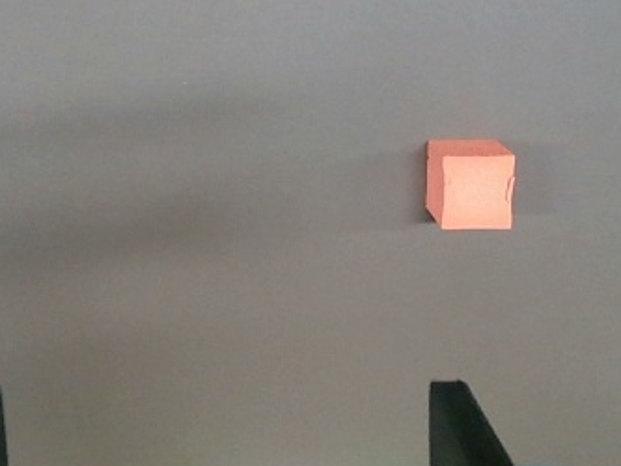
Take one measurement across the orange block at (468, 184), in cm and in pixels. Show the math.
Actual span ≈ 7.1 cm
Opposite edges: (427, 184), (513, 184)
Span in the image = 513 - 427 = 86 px
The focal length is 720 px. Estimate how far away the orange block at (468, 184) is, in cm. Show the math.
Distance from the camera = focal length · actual span / span in the image = 720 · 7.1 / 86 = 59.4 cm
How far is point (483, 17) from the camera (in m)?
0.624
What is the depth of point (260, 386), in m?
0.703
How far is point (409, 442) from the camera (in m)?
0.711
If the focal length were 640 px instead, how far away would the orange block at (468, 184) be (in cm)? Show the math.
Distance from the camera = focal length · actual span / span in the image = 640 · 7.1 / 86 = 52.8 cm
